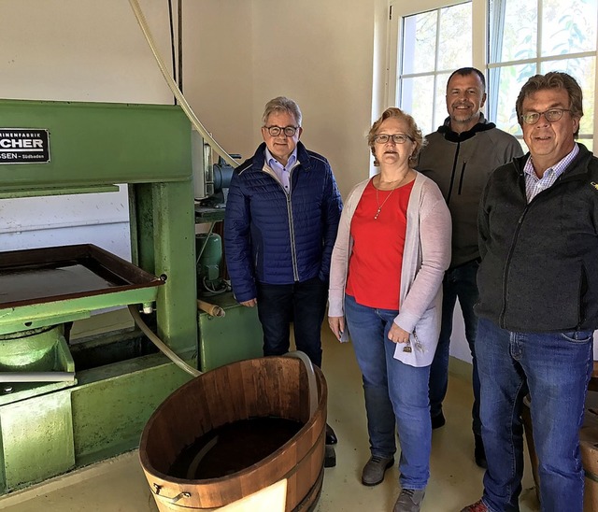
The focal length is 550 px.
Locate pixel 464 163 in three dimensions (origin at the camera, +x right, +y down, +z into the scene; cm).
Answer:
(61, -34, 200)

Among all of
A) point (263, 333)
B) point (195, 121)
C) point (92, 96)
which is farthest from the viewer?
point (92, 96)

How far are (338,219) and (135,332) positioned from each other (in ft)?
3.60

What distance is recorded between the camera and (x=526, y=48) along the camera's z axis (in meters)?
2.50

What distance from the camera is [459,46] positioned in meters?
2.78

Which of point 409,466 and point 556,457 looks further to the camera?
point 409,466

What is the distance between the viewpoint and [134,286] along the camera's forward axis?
1921 mm

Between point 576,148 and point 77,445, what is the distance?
203 centimetres

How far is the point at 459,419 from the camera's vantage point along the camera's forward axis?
257 cm

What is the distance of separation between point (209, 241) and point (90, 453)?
100cm

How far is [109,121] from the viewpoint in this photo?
1.88m

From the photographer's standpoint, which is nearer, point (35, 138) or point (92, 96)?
point (35, 138)

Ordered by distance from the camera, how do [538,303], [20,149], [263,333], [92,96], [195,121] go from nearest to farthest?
1. [538,303]
2. [20,149]
3. [195,121]
4. [263,333]
5. [92,96]

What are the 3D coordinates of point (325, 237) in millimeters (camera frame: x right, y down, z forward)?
(107, -73, 2205)

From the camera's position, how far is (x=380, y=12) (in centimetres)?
303

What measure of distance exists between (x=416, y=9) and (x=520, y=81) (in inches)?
28.4

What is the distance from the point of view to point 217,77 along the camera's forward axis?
12.8 feet

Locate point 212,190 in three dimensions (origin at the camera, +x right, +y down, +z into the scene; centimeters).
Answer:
(-40, -30, 252)

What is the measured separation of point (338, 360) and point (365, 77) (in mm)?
1649

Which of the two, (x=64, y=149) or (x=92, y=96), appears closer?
(x=64, y=149)

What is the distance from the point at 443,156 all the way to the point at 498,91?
2.69 ft

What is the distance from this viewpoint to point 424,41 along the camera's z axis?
2.93 metres

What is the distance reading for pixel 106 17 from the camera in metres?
3.41
